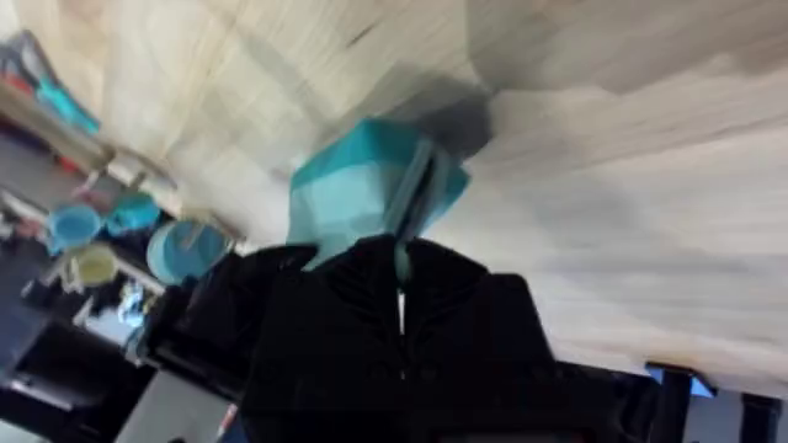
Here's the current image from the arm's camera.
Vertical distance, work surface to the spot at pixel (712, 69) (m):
0.000
